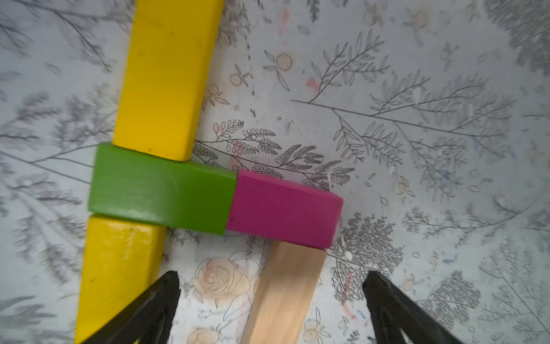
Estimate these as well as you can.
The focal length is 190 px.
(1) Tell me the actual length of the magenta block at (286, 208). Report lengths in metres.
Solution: 0.060 m
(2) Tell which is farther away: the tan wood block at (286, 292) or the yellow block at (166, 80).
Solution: the tan wood block
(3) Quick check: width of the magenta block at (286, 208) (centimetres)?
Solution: 3.0 cm
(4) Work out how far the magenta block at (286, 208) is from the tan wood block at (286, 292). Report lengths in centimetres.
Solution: 4.8 cm
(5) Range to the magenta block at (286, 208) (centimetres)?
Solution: 10.3 cm
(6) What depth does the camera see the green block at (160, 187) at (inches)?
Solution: 3.5 in
